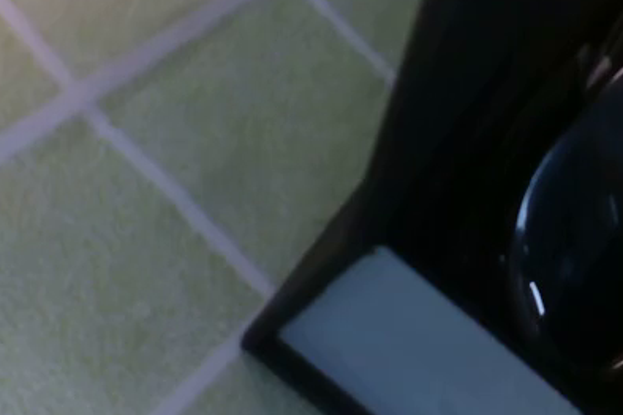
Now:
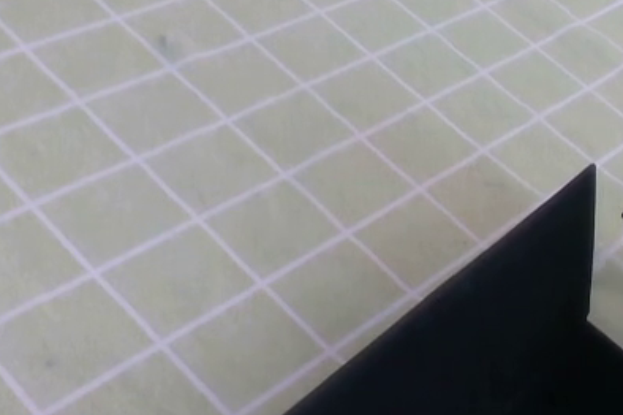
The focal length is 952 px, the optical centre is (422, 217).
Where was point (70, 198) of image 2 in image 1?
out of view
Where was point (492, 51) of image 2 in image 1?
out of view
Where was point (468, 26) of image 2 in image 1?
out of view
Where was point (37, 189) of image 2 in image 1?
out of view
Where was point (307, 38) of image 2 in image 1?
out of view
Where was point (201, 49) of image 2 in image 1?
out of view
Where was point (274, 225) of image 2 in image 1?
out of view
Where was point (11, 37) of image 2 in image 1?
out of view
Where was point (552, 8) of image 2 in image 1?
out of view
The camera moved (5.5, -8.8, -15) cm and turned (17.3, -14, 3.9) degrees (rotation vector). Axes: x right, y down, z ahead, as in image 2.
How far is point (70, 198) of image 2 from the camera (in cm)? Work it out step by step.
Match in image 1: out of view, so can't triangulate
Depth ≈ 37.9 cm
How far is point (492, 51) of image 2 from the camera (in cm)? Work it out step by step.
Match in image 1: out of view, so can't triangulate
Depth ≈ 52.2 cm
